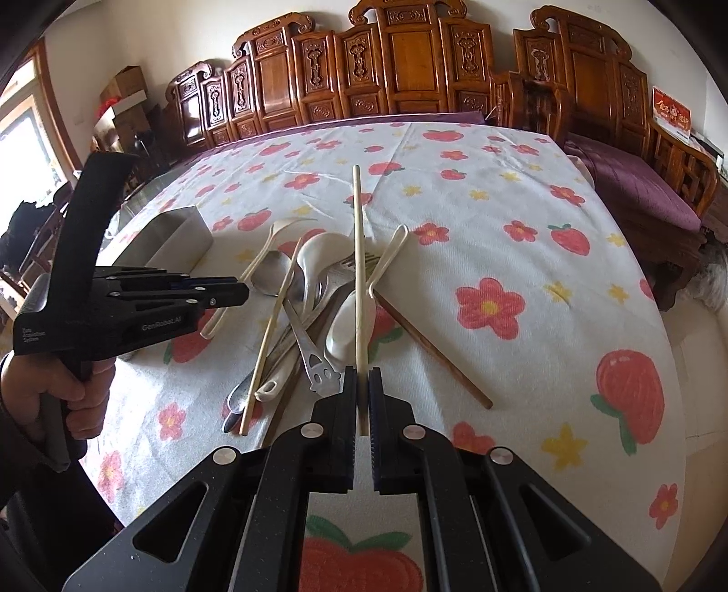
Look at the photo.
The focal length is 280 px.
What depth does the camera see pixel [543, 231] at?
23.9 centimetres
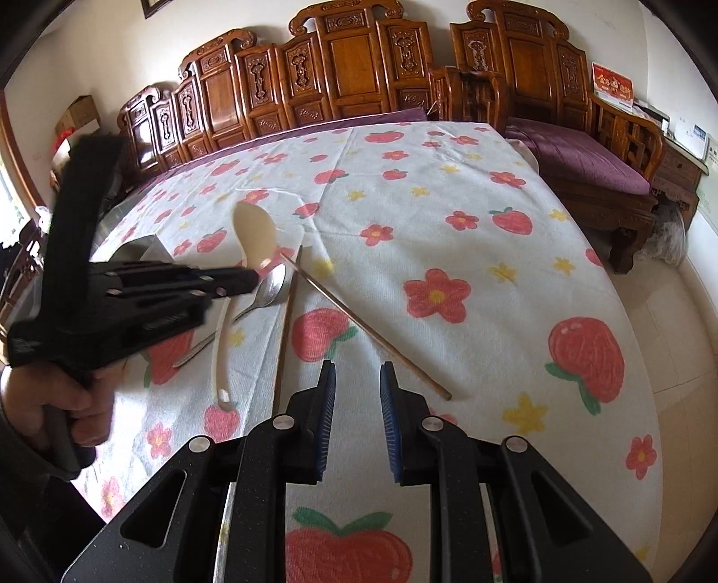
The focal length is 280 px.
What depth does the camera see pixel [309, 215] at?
32.6 centimetres
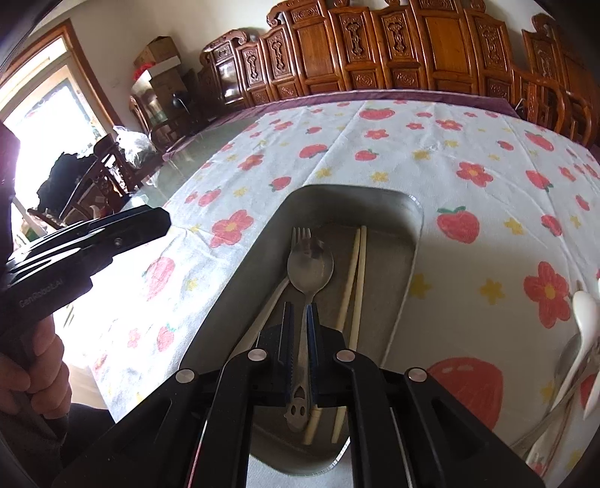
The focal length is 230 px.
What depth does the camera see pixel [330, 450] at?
11.6 centimetres
